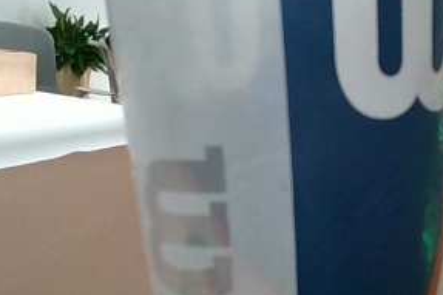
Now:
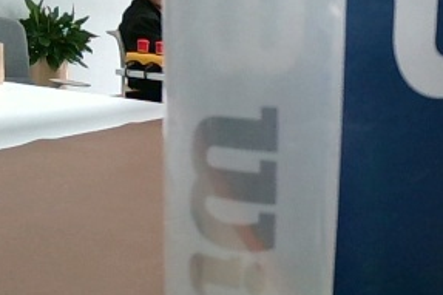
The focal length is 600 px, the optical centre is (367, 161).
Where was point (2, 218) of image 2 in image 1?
[47, 232]
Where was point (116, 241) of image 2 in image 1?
hidden
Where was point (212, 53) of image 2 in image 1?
moved
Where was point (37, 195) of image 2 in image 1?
[78, 209]
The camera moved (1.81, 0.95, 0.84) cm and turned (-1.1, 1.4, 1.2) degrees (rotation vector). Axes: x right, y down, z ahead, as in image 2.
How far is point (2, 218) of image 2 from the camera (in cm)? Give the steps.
In image 1: (47, 232)
Lens distortion: small
Without the rotation = (47, 232) rotated by (1.1, -1.4, -1.2) degrees = (30, 228)
Disparity in x = 30 − 2 = 28 px
Pixels from centre = 30 − 367 = -337 px
Depth = (focal length × move right − pixels from centre × move ahead) ÷ disparity = (600 × 1.81 − (-337) × 0.84) ÷ 28 = (1086 − (-283.08)) ÷ 28 = 1369.08 ÷ 28 = 48.9 cm
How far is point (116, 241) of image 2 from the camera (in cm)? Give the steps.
In image 1: hidden, so can't triangulate
Depth by eye ≈ 46.3 cm
